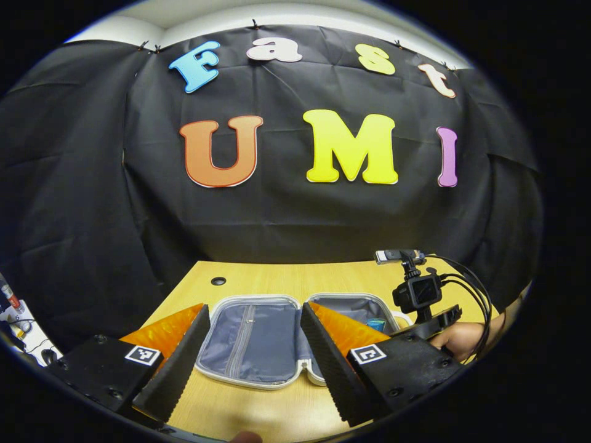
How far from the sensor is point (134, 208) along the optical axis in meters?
0.537

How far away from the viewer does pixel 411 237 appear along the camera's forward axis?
2.377ft

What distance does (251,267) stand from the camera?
67.1 centimetres

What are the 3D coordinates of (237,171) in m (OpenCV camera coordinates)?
(-0.185, -0.185, 0.597)

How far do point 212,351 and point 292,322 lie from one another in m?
0.184

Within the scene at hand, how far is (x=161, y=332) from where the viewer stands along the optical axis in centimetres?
7.3

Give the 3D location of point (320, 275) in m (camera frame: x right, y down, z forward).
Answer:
(0.093, 0.214, 0.665)

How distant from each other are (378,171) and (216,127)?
579 mm

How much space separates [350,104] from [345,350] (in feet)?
2.395

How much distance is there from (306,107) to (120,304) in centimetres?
106.8

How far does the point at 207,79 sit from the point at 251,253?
77.7 centimetres

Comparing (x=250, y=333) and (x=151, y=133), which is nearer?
(x=250, y=333)

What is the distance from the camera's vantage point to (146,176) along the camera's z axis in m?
0.524

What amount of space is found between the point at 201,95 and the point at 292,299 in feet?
2.613

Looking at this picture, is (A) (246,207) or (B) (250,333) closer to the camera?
(B) (250,333)

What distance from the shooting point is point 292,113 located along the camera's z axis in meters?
0.556

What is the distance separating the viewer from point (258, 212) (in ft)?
2.106

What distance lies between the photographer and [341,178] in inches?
24.66

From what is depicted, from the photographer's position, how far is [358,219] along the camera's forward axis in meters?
0.674

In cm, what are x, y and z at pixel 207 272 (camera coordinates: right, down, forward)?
(-30.0, 20.5, 60.2)
